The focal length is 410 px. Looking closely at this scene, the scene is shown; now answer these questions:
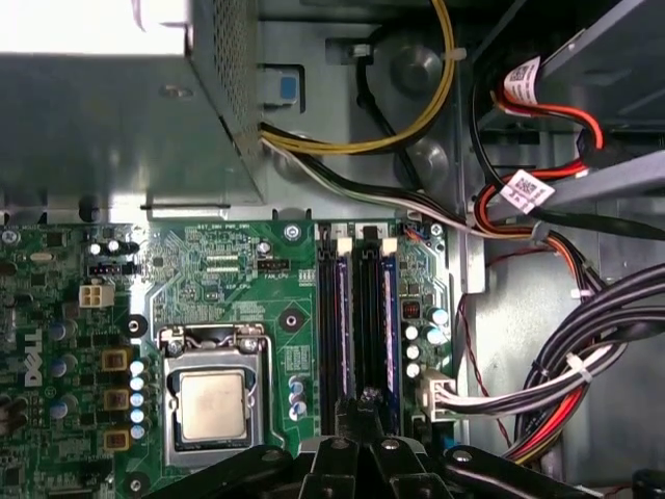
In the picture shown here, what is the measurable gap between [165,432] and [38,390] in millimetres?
64

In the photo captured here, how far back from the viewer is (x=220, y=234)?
20.2 centimetres

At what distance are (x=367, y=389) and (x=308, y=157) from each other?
0.372ft

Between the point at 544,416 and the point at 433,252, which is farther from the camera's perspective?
the point at 433,252

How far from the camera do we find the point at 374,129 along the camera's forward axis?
0.22 meters

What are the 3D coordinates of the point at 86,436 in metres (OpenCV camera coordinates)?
(-0.116, 0.086, 0.192)

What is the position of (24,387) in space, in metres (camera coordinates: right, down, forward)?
(-0.145, 0.063, 0.191)

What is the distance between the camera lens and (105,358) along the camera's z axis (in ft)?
0.62

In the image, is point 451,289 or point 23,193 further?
point 451,289

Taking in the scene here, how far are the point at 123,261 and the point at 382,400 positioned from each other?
14.0 cm

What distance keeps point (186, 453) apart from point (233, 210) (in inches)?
4.66

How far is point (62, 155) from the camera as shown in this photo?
0.11 m

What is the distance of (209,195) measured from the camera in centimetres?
18.2

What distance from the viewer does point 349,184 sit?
0.663 feet

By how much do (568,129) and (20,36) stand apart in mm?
239

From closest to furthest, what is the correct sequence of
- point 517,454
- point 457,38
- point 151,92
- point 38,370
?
point 151,92, point 517,454, point 38,370, point 457,38

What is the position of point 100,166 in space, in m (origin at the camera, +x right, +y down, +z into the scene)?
(-0.073, -0.027, 0.128)

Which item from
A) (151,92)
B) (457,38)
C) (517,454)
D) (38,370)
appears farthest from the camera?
(457,38)

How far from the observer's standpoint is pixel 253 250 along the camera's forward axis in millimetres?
203

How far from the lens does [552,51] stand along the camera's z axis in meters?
0.15

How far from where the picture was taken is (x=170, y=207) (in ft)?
0.67

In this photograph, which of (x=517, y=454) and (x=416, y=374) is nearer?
(x=517, y=454)

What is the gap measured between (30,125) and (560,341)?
0.19 metres
